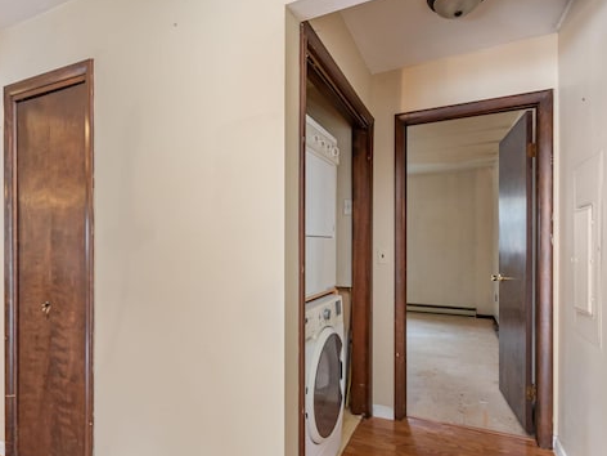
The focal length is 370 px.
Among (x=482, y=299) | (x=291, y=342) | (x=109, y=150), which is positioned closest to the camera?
(x=291, y=342)

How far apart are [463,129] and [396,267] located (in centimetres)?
232

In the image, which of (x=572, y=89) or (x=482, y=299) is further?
(x=482, y=299)

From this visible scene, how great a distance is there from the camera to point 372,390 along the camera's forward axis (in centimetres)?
274

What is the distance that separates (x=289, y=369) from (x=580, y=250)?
154 centimetres

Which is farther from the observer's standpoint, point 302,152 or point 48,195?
point 48,195

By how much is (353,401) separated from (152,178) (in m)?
2.12

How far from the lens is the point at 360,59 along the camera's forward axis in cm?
251

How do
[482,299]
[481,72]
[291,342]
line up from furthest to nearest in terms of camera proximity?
[482,299], [481,72], [291,342]

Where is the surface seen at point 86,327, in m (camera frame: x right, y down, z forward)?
(-1.07, 0.49, 1.75)

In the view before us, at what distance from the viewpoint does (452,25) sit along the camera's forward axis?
2267 millimetres

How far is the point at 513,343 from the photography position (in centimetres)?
277

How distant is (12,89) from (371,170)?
7.55ft

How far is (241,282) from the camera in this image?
1.41m

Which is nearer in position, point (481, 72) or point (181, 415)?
point (181, 415)

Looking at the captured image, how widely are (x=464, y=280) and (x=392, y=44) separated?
5.13 m

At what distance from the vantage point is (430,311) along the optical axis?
6870 millimetres

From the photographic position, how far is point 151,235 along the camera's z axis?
1612 millimetres

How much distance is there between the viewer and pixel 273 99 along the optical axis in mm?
1395

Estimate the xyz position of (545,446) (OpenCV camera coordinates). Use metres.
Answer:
(1.45, 1.32, 2.34)

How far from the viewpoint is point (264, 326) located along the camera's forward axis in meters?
1.36

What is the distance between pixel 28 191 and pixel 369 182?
2155 millimetres

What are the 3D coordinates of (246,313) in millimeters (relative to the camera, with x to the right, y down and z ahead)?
(-221, 327, 1398)
